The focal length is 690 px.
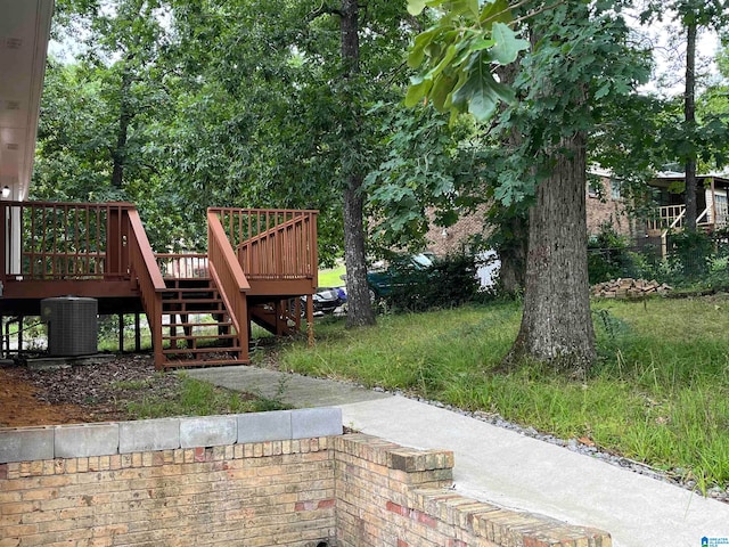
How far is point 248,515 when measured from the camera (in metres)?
4.78

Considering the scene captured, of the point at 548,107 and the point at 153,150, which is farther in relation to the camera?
the point at 153,150

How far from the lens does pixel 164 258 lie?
14016mm

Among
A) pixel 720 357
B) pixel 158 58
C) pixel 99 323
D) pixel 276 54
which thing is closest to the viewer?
pixel 720 357

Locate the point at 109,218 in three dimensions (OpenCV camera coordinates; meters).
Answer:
(-3.96, -0.86, 10.67)

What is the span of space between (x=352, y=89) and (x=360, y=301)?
3991 mm

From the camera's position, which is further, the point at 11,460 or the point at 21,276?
the point at 21,276

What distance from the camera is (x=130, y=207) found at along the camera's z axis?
10.8 meters

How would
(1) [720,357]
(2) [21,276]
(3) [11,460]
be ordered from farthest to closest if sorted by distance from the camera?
(2) [21,276] > (1) [720,357] > (3) [11,460]

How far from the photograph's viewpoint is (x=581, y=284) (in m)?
6.62

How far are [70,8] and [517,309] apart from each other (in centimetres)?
981

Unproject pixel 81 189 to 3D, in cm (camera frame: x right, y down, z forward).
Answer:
(-684, -202, 1661)

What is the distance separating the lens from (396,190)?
604 centimetres

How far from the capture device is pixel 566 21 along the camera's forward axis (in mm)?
5551

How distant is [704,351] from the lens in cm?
679

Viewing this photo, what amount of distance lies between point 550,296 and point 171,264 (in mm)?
9940

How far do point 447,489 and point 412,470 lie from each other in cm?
23

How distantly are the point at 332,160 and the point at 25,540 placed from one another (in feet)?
28.2

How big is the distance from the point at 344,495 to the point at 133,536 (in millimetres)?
1430

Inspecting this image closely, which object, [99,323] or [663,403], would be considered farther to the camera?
[99,323]

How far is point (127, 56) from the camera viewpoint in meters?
16.9

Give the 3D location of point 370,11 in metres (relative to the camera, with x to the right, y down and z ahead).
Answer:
(0.12, -5.04, 13.25)

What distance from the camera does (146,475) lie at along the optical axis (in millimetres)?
4582
